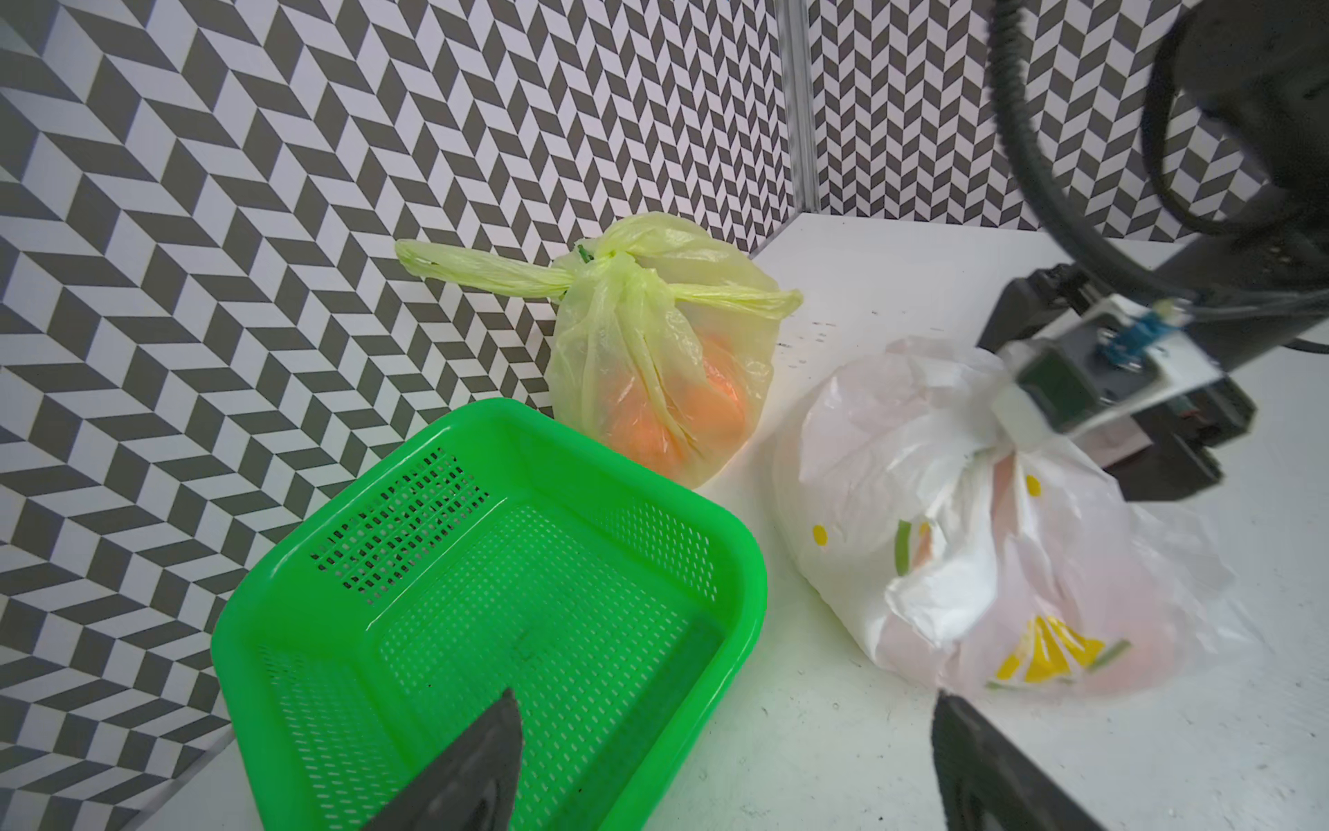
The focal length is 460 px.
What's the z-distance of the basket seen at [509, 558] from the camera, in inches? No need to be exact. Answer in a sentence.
The z-distance from the camera to the basket seen at [509, 558] is 17 inches.

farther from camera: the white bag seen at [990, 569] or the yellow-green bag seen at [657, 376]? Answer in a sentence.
Seen from the camera, of the white bag seen at [990, 569] and the yellow-green bag seen at [657, 376] the further one is the yellow-green bag.

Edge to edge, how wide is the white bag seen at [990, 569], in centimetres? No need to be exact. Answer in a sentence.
The physical width of the white bag seen at [990, 569] comes out to 14 centimetres.

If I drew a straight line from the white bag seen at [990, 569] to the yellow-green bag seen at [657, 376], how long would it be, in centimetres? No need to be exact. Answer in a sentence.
As the crow flies, the white bag seen at [990, 569] to the yellow-green bag seen at [657, 376] is 26 centimetres.

